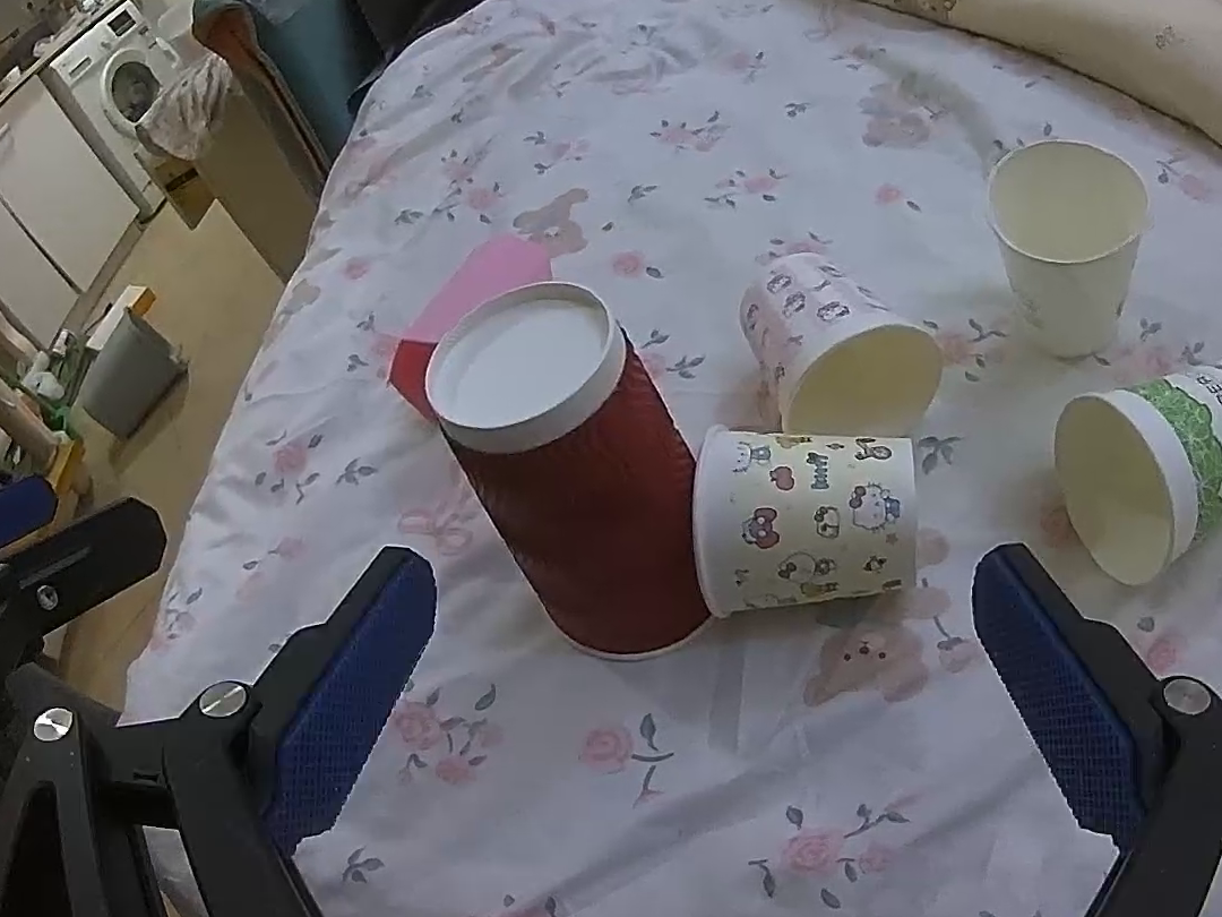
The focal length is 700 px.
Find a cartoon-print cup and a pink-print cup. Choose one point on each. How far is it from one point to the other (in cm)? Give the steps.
Cartoon-print cup: pixel (806, 519), depth: about 21.6 cm
Pink-print cup: pixel (834, 343), depth: about 24.6 cm
Difference in the image plane: about 5.8 cm
Depth difference = 24.6 - 21.6 = 3.0 cm
Straight-line distance = sqrt(difference in the image plane^2 + depth difference^2) = sqrt(5.8^2 + 3.0^2) = 6.5 cm
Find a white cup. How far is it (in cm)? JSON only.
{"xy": [1072, 241], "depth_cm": 27.4}
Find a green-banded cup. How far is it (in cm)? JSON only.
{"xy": [1168, 462], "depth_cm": 18.1}
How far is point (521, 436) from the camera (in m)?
0.178
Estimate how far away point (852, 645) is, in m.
0.232
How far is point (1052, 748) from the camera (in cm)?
7.8
